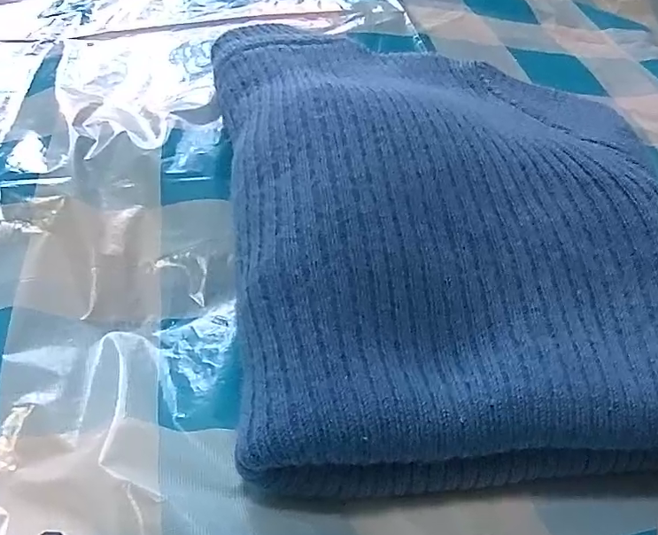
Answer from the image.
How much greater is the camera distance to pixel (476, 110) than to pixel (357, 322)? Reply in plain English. Around 8 cm deeper.
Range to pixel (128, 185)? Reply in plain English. 27 cm, roughly.
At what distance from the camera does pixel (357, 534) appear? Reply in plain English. Pixel (357, 534) sits about 16 cm away.
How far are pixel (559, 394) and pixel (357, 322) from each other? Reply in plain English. That's roughly 6 cm.
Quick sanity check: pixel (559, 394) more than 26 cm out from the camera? No.
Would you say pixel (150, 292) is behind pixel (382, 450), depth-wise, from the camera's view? Yes.
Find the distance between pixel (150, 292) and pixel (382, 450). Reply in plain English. 11 cm or so.
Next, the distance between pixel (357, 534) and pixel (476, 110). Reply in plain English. roughly 17 cm
